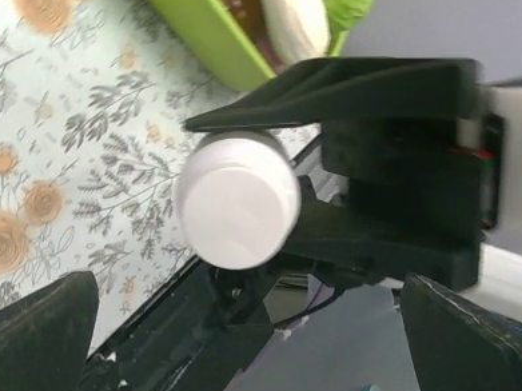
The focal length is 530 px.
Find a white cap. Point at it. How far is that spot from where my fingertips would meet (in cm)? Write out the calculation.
Where the fingertips would meet: pixel (249, 287), depth ~ 14.9 cm
White cap: pixel (235, 186), depth ~ 18.5 cm
Forward = object depth - fingertip depth = 18.5 - 14.9 = 3.6 cm
Right of the fingertips ~ -0.5 cm
Down from the fingertips ~ -3.1 cm
Total distance = sqrt(forward**2 + right**2 + down**2) = sqrt(3.6**2 + (-0.5)**2 + (-3.1)**2) = 4.8 cm
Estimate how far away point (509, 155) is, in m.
0.210
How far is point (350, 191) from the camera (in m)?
0.275
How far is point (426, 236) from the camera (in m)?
0.235
